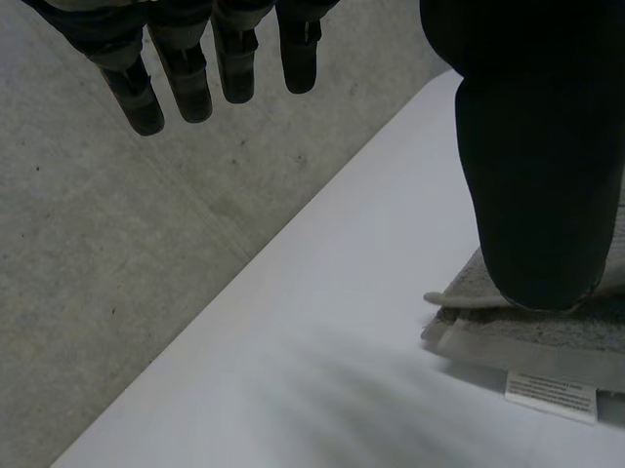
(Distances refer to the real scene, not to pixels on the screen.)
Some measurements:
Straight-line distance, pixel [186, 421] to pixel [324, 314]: 19.9 centimeters.
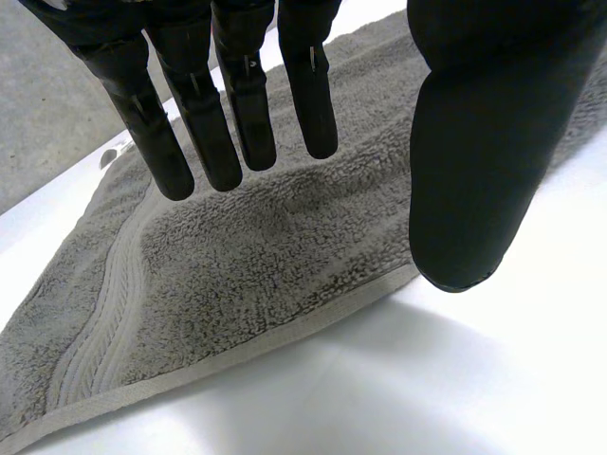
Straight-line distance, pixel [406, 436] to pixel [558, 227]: 11.5 centimeters.
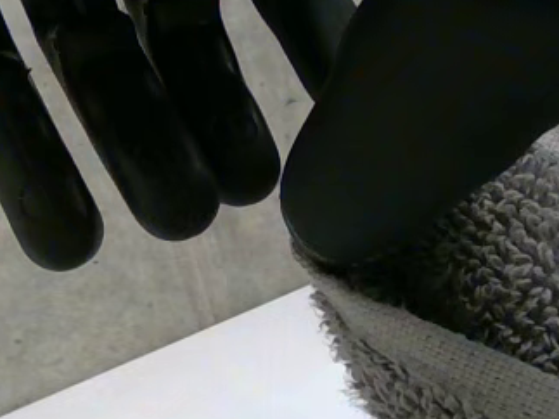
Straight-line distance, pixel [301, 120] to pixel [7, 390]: 34.5 centimeters.
